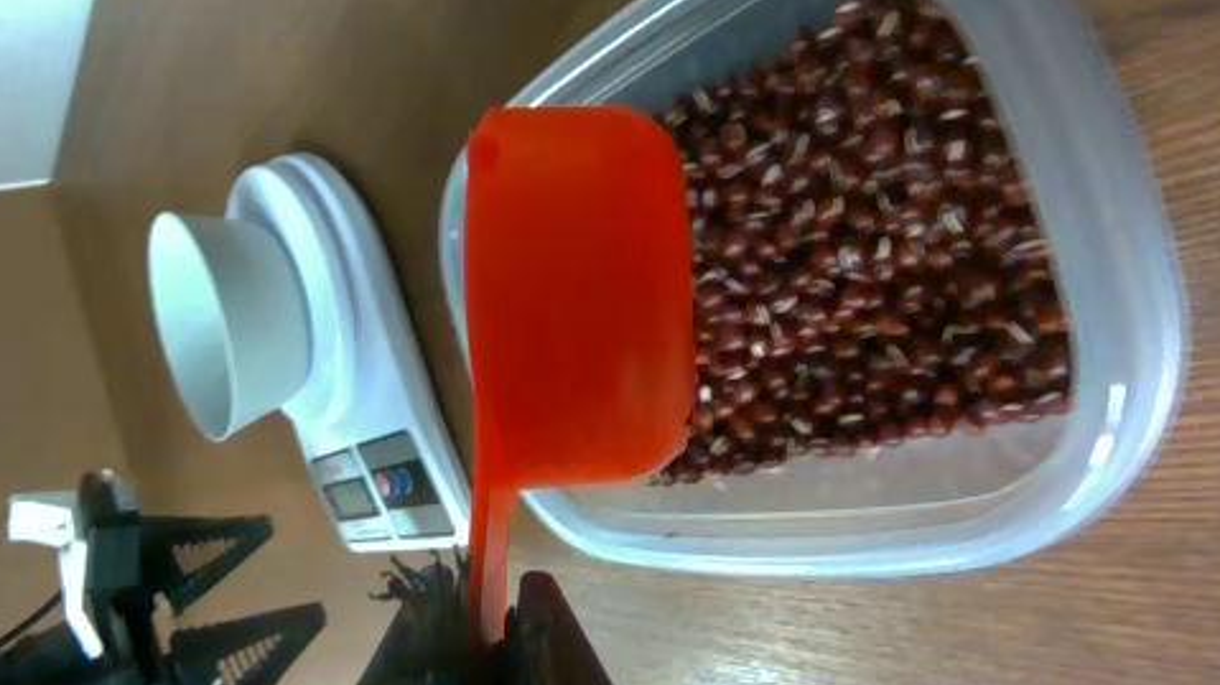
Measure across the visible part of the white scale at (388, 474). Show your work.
Actual span ≈ 21.5 cm
Opposite edges: (274, 159), (411, 548)
Apparent span = √((411 - 274)² + (548 - 159)²) = 412 px
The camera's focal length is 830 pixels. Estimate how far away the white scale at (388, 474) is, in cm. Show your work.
Distance from the camera = focal length · actual span / apparent span = 830 · 21.5 / 412 = 43.3 cm
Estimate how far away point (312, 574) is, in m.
0.621
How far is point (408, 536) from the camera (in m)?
0.434
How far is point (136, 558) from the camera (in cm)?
40.8
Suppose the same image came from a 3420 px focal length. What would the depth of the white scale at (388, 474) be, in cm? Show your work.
Distance from the camera = focal length · actual span / apparent span = 3420 · 21.5 / 412 = 178.5 cm
